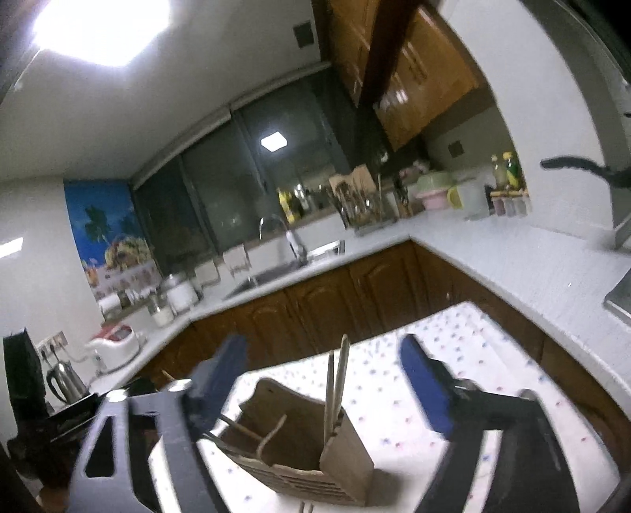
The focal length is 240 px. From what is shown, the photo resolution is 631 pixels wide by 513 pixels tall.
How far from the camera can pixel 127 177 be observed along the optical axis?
5.805ft

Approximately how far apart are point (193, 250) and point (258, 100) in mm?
1468

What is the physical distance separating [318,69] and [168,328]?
7.421ft

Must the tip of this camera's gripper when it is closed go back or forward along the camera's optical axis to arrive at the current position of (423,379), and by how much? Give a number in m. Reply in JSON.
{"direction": "back", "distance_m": 0.041}

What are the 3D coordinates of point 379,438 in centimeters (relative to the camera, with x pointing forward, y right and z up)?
(27.7, 8.3, -23.5)

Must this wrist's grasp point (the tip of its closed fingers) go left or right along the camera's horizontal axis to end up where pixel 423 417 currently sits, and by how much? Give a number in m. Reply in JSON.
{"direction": "right", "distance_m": 0.145}

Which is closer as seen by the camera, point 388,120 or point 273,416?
point 273,416

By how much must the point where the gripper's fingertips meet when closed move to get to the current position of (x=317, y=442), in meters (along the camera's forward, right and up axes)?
(0.104, -0.004, -0.163)

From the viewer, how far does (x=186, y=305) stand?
1.63m

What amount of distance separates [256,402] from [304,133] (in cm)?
191.8

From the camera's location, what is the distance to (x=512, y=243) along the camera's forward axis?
0.51 metres

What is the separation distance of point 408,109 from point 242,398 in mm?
1380

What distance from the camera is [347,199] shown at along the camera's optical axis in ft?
4.77

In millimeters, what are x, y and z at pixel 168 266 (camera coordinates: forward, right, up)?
(2076, -1512, 49)

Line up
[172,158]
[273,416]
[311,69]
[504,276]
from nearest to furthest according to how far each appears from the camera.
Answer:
[273,416]
[504,276]
[311,69]
[172,158]

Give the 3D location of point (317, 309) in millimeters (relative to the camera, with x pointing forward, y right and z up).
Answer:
(1284, -15, -204)

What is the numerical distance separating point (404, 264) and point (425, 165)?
88.7 cm

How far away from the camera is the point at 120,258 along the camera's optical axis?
1.57m

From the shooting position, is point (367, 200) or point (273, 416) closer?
point (273, 416)

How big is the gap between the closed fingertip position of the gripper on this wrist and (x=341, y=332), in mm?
1221

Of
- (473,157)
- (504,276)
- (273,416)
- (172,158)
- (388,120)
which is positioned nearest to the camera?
(273,416)

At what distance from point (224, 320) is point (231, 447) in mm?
1255

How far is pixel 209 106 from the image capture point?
1519 mm

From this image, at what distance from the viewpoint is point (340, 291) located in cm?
124.5

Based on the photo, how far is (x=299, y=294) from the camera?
50.02 inches

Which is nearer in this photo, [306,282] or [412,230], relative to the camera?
[412,230]

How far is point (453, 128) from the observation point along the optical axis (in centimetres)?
108.7
